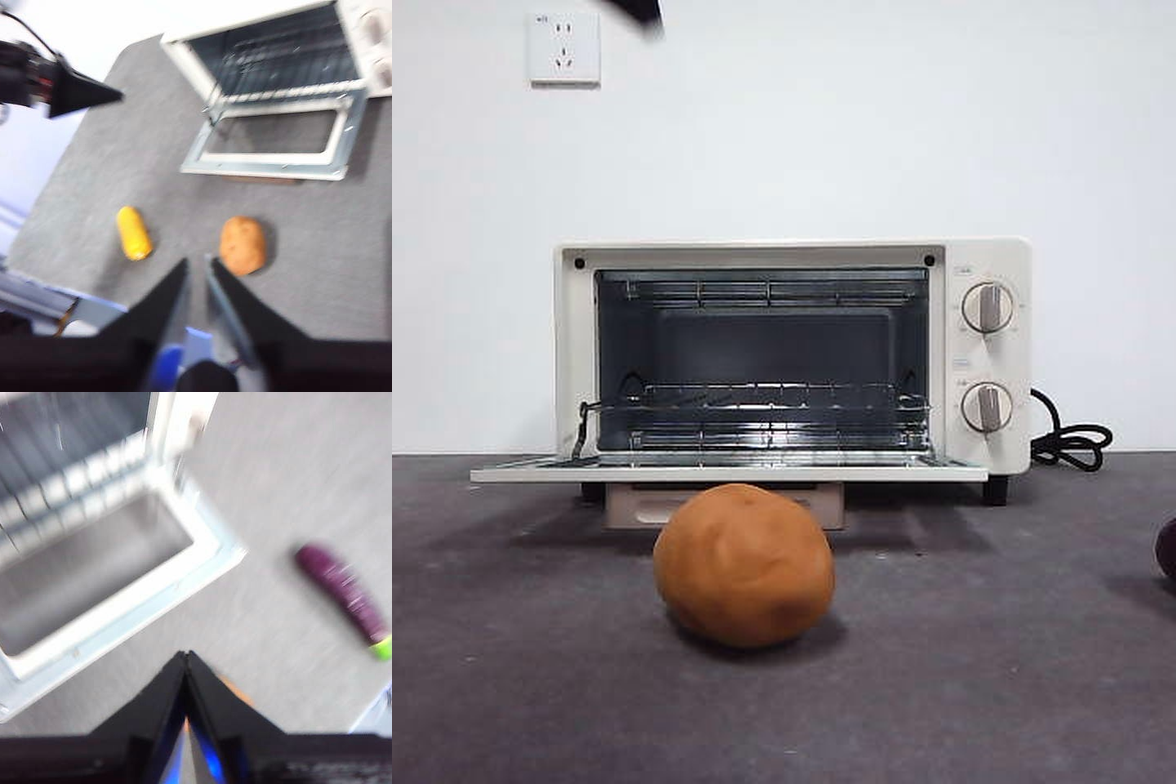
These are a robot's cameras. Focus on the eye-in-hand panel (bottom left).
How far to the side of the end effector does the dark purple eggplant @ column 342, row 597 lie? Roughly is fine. In the left-right direction, the dark purple eggplant @ column 342, row 597 is displaced from the claw by 19 centimeters right.
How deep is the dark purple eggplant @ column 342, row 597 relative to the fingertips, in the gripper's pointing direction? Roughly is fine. For the fingertips to be even with the dark purple eggplant @ column 342, row 597, the arm must advance 32 centimeters.
